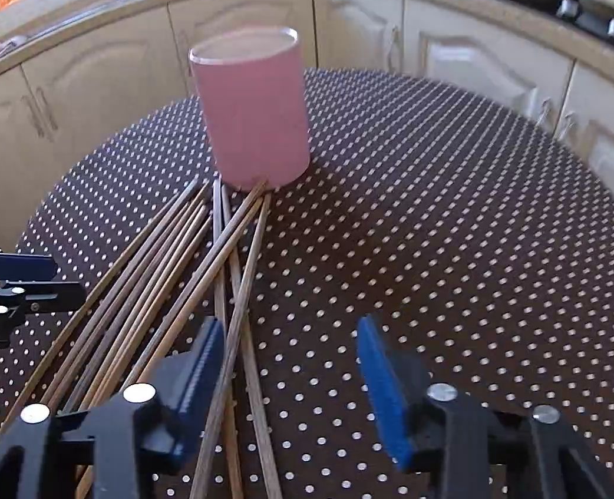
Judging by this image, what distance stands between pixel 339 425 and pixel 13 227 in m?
1.192

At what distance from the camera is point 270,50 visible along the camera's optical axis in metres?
0.244

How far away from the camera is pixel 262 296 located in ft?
0.716

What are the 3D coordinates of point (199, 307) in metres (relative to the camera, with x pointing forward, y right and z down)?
(0.211, -0.065, 0.036)

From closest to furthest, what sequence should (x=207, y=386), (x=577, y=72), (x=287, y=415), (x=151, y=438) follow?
(x=151, y=438) < (x=207, y=386) < (x=287, y=415) < (x=577, y=72)

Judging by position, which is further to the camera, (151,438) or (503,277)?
(503,277)

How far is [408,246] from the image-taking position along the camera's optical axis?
0.235m

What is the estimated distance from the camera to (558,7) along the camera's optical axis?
472 mm

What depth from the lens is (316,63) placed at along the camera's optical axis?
3.522ft

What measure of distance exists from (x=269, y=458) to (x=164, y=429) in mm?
101

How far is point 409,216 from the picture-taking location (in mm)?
253

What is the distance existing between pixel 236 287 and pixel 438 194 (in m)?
0.167

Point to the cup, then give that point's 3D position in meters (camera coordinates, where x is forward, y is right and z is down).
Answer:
(250, 117), at (0.227, -0.037, -0.087)

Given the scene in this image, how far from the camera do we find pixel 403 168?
0.290 meters

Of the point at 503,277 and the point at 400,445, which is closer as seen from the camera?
the point at 400,445

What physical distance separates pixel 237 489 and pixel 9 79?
1.038 m

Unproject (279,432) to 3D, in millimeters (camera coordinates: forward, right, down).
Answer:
(163, -13, 91)

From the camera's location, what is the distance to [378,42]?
2.577ft
